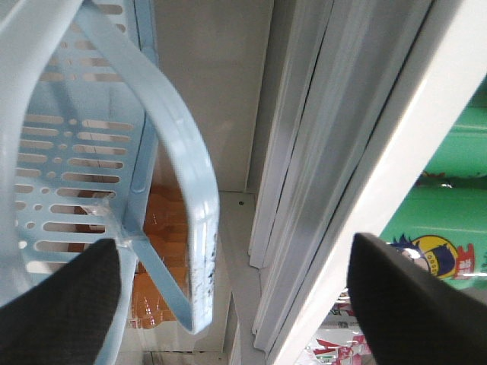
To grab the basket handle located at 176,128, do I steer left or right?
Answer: It's left for the basket handle located at 176,128.
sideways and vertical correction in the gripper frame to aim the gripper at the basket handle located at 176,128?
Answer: Move the gripper 1.8 cm left and 4.0 cm up.
